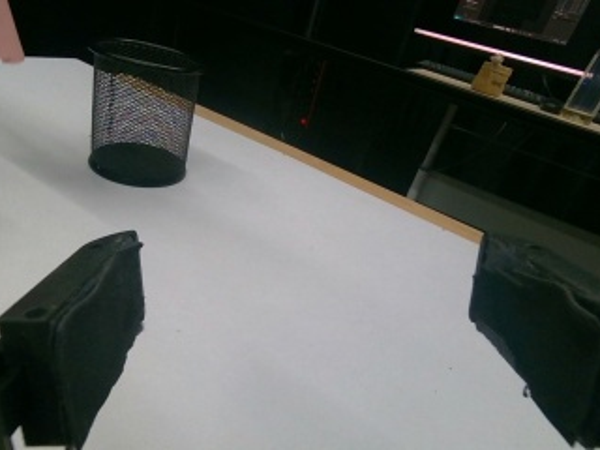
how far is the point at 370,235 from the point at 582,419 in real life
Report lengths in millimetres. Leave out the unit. 305
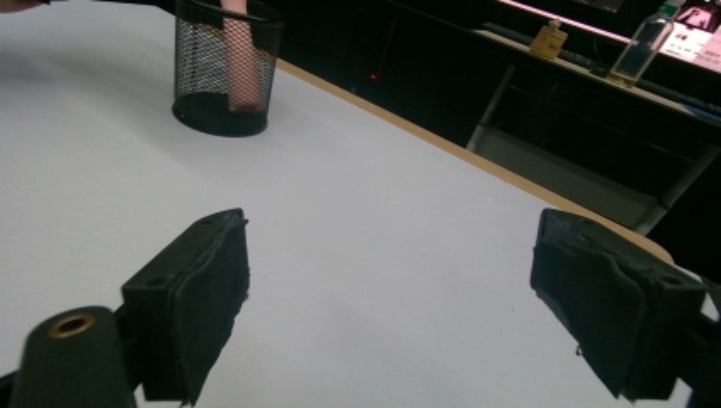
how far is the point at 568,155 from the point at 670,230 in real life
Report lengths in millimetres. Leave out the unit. 746
